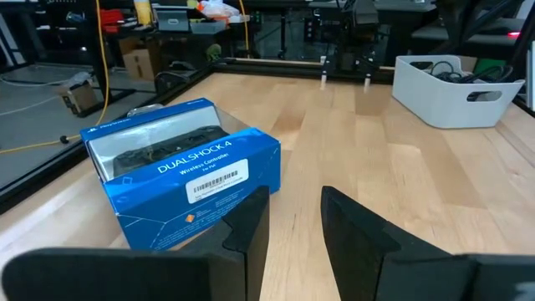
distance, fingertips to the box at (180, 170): 6.8 in
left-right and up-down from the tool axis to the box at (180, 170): left: 3.7 in, down: 1.8 in
